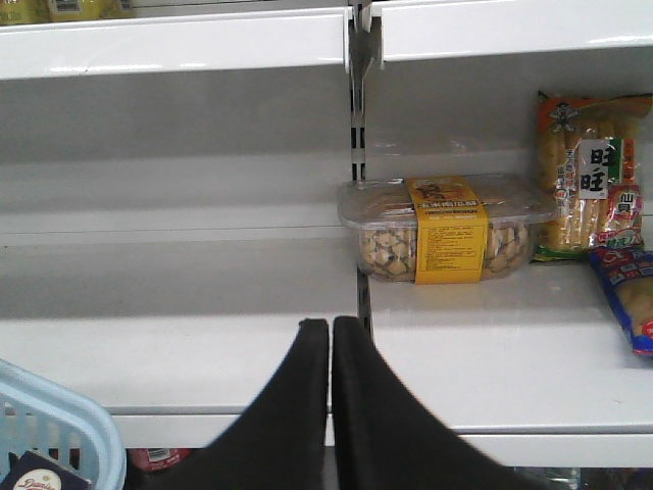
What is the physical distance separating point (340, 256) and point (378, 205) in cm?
11.2

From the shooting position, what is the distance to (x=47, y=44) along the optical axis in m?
0.302

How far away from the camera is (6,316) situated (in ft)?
1.880

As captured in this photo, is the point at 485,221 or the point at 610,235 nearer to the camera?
the point at 485,221

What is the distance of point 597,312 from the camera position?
0.509m

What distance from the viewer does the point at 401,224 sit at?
536 millimetres

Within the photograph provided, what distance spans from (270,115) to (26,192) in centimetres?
37.6

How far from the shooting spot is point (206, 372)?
458mm

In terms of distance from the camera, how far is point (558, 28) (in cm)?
26.3

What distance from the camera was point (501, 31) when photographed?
0.264 meters

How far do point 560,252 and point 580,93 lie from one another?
0.194m

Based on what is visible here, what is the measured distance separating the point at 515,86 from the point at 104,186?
562 mm

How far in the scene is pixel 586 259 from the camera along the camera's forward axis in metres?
0.600

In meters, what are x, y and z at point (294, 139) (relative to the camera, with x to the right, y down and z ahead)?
(-0.043, -0.117, 0.667)

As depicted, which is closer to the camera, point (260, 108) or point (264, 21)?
point (264, 21)

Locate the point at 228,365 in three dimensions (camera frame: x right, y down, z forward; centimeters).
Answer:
(-9.1, 12.7, 46.4)

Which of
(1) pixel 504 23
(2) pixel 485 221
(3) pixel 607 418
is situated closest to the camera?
(1) pixel 504 23

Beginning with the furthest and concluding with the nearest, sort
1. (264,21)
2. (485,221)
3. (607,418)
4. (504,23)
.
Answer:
(485,221)
(607,418)
(264,21)
(504,23)

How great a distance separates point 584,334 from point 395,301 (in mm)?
182

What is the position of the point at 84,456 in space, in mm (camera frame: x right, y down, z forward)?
(-154, 145, 322)

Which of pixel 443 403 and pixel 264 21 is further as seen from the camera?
pixel 443 403

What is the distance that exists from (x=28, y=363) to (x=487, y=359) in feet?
1.411

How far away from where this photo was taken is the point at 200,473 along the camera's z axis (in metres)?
0.061
